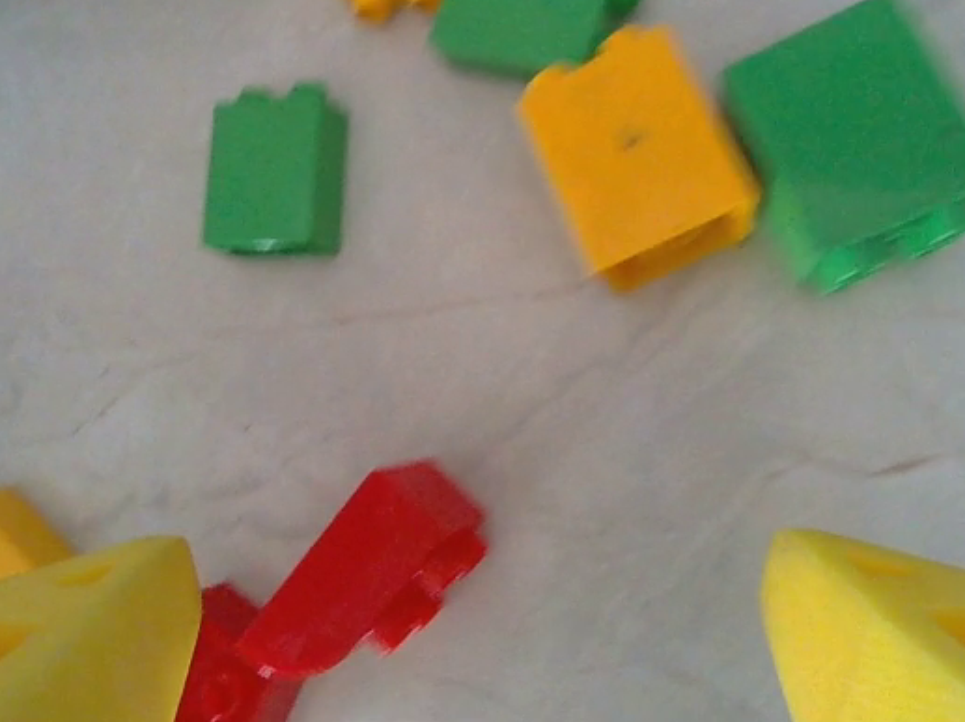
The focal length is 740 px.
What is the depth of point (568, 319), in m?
0.166
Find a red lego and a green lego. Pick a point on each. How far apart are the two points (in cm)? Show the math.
Red lego: at (372, 581), depth: about 14.2 cm
Green lego: at (867, 148), depth: about 12.2 cm
Gap across the image: about 11.7 cm
Depth gap = 14.2 - 12.2 = 2.0 cm
Straight-line distance = sqrt(gap across the image^2 + depth gap^2) = sqrt(11.7^2 + 2.0^2) = 11.9 cm
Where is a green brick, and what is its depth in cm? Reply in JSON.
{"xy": [534, 2], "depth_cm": 16.3}
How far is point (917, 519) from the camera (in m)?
0.139
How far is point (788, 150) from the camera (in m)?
0.126
